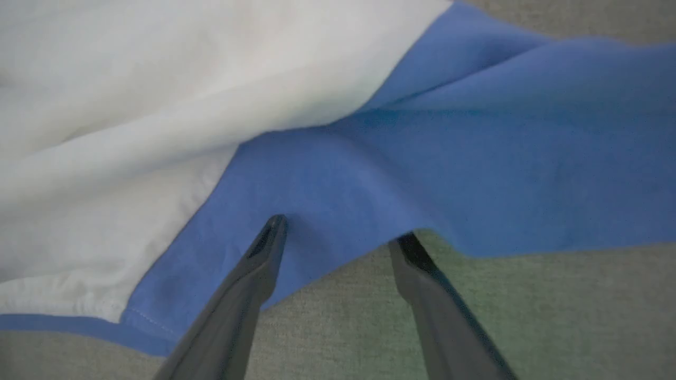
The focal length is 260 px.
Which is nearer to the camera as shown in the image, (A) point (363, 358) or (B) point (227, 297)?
(B) point (227, 297)

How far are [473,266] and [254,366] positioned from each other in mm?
102

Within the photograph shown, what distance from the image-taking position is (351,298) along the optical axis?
0.107 meters

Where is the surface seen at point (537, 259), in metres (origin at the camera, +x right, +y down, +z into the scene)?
(0.075, 0.026, 0.094)

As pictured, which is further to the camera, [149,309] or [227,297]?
[149,309]

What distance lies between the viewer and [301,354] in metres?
0.111

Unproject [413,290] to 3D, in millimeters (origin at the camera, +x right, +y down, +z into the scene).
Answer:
(23, 30, 77)

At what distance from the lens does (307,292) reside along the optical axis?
111 mm

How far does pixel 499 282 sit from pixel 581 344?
3.8cm

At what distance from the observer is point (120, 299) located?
0.115m

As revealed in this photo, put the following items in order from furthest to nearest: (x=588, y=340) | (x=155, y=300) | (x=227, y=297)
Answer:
(x=155, y=300) > (x=588, y=340) > (x=227, y=297)

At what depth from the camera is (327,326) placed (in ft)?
0.356

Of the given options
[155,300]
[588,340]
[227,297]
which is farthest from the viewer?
[155,300]

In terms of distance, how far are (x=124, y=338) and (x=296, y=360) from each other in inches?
3.36

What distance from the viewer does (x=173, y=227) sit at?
0.373 ft

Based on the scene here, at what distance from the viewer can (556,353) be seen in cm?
9.3

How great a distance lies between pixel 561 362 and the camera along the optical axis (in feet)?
0.303

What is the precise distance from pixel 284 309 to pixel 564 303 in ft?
0.360

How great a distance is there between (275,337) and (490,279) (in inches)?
3.61

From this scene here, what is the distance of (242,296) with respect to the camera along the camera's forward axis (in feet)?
0.229

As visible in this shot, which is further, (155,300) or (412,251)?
(155,300)

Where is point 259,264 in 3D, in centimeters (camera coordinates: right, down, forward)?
(-2.3, 2.3, 8.0)

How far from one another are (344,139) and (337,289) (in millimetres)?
62
